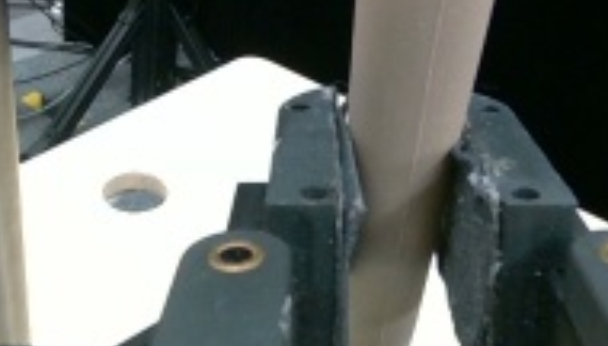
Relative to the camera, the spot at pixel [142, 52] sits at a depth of 155 cm.
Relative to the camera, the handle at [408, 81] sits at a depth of 8 cm.
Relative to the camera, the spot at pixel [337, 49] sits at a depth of 136 cm.
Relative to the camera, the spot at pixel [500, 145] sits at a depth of 9 cm.
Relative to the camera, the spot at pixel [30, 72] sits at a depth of 175 cm.
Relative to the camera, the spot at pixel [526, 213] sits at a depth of 8 cm.
